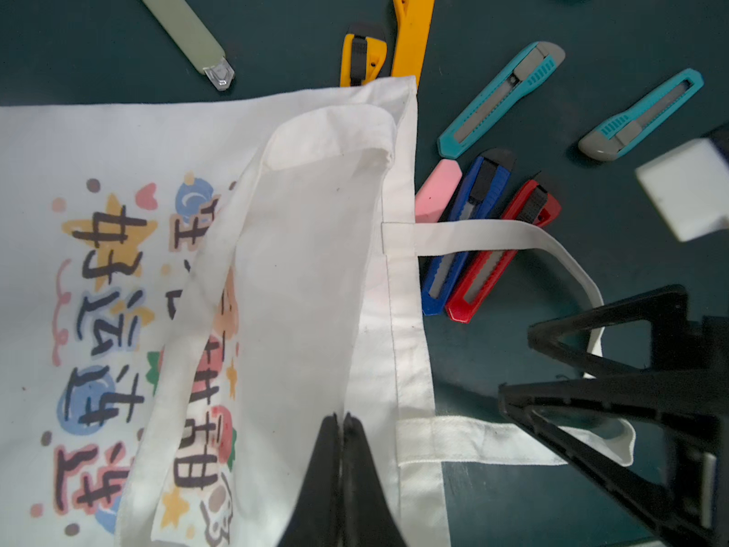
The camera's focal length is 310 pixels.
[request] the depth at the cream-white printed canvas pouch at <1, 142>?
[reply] 213 mm.
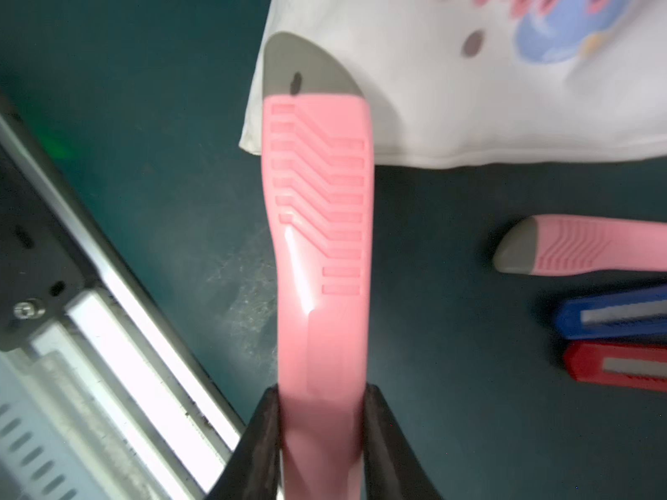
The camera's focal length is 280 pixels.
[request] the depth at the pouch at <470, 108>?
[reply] 132 mm.
